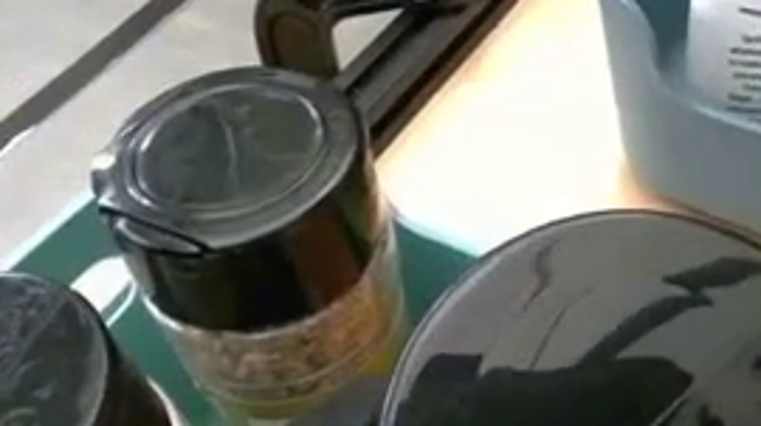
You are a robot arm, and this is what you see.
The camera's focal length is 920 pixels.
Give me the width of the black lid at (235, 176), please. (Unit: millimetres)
42
